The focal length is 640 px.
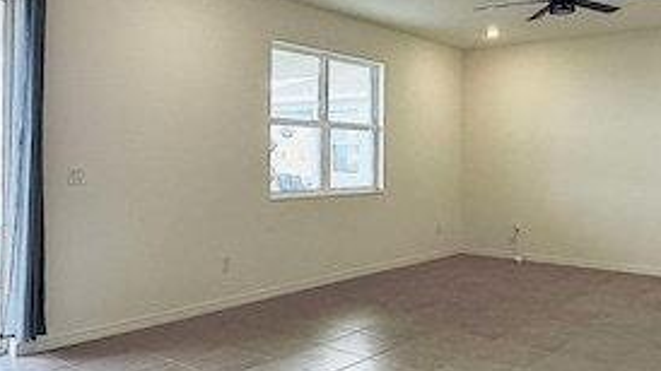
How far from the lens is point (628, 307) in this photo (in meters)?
5.46

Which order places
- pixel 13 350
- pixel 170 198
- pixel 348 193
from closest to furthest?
pixel 13 350, pixel 170 198, pixel 348 193

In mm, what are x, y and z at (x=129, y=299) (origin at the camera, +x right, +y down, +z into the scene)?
(-1471, 834, 4798)

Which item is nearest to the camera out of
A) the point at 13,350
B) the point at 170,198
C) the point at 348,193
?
the point at 13,350

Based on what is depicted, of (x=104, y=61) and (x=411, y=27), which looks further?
(x=411, y=27)

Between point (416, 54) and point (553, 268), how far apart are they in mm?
3004

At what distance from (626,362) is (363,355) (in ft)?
5.50

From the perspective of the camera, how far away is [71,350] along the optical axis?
14.3ft

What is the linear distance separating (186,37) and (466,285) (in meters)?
3.60

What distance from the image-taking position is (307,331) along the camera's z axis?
478 centimetres

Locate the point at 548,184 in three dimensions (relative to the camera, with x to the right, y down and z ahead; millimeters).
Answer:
(2681, -23, 7656)

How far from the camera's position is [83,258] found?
4.52 metres

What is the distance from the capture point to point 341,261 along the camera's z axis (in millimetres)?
6678

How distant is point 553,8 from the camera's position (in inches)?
185

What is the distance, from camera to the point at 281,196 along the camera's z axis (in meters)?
6.00

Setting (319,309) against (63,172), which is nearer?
(63,172)

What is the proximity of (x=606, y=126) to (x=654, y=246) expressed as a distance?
1440 millimetres

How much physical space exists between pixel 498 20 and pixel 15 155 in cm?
474

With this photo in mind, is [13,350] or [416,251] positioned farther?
[416,251]

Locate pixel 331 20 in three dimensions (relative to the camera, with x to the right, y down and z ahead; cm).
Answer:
(3, -169, 640)

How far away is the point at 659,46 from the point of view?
676cm

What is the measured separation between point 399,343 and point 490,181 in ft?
13.7

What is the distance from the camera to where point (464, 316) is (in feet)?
17.0
